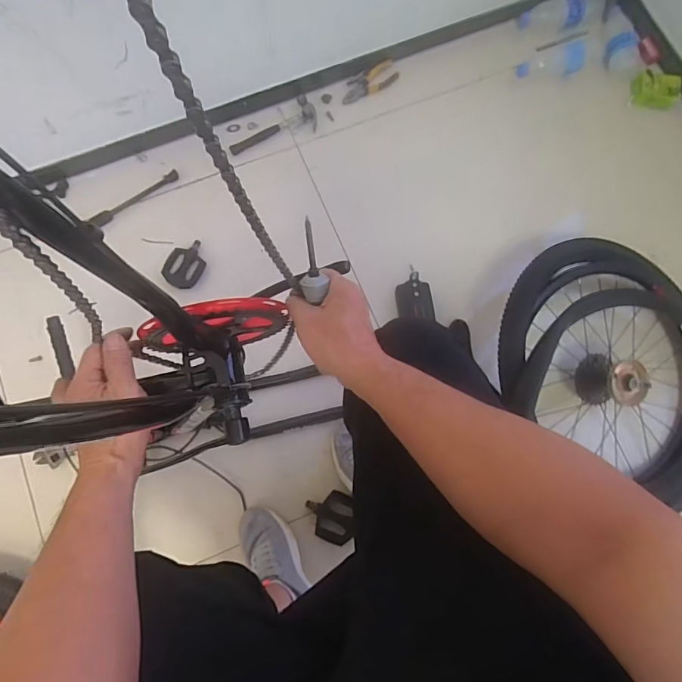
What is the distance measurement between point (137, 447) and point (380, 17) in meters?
1.095

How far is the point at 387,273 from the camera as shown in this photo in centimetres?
97.7

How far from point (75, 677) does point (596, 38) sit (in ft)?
4.595

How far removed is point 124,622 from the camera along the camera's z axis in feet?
0.999

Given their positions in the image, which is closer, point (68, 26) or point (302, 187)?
point (68, 26)

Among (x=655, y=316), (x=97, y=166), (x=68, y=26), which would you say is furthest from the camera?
(x=97, y=166)

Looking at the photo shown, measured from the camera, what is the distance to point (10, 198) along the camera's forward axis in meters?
0.235

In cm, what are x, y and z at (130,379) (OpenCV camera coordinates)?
(-19.5, 3.6, 41.5)

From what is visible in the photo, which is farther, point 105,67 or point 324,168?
point 324,168

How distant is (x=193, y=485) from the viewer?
885 mm

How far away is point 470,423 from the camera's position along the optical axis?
0.341 meters

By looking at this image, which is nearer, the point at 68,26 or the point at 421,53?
the point at 68,26

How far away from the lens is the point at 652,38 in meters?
1.038

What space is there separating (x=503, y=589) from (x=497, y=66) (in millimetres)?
1158

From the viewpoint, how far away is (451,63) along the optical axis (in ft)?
3.500

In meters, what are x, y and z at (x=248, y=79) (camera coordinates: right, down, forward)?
(-0.209, -0.590, 1.010)

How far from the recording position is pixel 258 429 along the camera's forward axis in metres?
0.885

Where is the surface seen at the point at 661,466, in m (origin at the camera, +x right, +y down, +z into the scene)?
(0.620, 0.242, 0.869)

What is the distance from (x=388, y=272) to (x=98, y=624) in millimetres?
807

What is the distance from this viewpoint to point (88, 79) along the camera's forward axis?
2.792 ft

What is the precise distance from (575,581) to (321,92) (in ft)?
3.620

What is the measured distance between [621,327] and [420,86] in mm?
705

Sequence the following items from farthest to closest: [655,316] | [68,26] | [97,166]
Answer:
[97,166]
[655,316]
[68,26]
